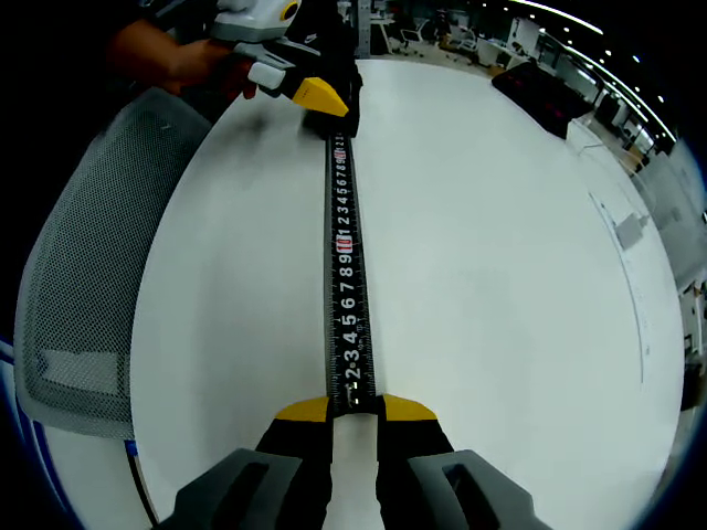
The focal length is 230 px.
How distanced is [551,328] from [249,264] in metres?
0.244

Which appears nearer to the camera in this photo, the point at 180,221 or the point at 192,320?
the point at 192,320

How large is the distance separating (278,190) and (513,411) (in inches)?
10.08

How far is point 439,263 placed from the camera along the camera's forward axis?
15.8cm

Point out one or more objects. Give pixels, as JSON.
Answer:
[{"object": "grey mesh chair", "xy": [90, 276]}]

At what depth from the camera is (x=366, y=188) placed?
0.184m

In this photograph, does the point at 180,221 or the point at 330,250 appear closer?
the point at 330,250

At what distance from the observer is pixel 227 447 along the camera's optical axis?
112 millimetres

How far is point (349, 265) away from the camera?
137mm

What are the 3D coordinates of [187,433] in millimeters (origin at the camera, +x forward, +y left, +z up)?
(113, 126, -113)

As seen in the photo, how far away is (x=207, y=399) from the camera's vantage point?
12.4 centimetres

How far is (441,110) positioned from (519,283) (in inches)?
9.91

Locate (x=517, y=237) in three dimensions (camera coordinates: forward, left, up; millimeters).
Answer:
(167, -142, 39)

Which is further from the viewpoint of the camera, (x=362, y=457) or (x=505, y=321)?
(x=505, y=321)

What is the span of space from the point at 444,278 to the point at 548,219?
15.5 cm

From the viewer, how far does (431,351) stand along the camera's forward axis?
137 mm

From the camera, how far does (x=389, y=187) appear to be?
184 mm

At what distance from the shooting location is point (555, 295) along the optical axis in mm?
148
